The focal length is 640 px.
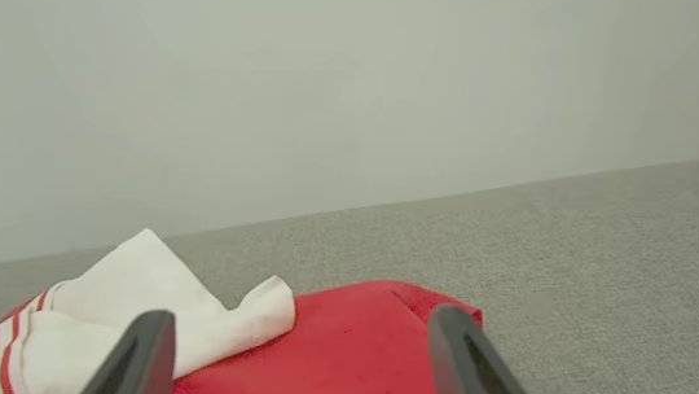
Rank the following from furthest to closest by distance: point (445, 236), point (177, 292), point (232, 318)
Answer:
point (445, 236) → point (177, 292) → point (232, 318)

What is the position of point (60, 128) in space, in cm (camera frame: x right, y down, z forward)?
(-28.0, -6.6, 62.4)

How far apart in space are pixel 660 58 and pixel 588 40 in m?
0.073

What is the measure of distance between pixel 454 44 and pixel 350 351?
0.444 meters

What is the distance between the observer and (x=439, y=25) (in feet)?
2.005

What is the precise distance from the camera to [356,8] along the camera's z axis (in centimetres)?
60.4

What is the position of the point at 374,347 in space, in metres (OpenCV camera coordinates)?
(0.010, 0.054, 0.224)

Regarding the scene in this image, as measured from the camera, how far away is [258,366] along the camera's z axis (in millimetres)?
238

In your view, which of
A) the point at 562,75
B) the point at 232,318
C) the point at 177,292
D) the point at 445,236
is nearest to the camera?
the point at 232,318

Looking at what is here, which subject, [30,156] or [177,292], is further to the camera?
[30,156]

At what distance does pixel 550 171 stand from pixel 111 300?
1.621 ft

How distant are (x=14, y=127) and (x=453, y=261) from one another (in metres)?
0.474

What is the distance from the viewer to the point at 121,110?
62.2 centimetres

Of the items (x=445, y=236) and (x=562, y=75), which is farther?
(x=562, y=75)

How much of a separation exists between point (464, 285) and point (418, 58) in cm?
33.5

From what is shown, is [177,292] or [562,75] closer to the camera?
[177,292]

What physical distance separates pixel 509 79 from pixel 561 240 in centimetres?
29.0

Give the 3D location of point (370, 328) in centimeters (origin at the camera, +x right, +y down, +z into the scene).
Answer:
(0.9, 4.9, 23.4)

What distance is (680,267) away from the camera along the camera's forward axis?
1.080 feet

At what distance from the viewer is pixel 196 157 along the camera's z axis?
25.16 inches

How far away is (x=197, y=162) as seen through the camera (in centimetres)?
64.1

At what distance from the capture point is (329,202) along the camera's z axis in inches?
25.95

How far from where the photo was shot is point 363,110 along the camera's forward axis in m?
0.632
